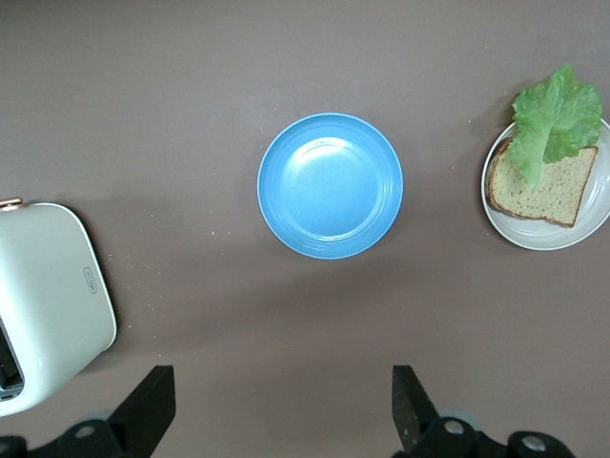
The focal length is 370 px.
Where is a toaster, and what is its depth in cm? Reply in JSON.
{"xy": [58, 323], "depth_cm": 42.9}
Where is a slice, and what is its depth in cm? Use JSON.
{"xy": [554, 202], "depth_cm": 51.1}
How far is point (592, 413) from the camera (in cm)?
59.7
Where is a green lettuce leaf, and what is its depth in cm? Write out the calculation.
Location: (558, 112)
Opposite edges: (527, 88), (575, 155)
Size in pixels = √((575 - 527)² + (155 - 88)²) = 82 px
True size ≈ 11.0 cm
Distance = focal length · true size / size in pixels = 370 · 11.0 / 82 = 49.6 cm
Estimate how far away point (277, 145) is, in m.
0.50
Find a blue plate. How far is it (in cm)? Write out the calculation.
Location: (329, 174)
Opposite edges: (330, 113), (330, 259)
Size in pixels = 259 - 113 = 146 px
True size ≈ 19.9 cm
Distance = focal length · true size / size in pixels = 370 · 19.9 / 146 = 50.4 cm
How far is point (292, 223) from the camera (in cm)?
52.5
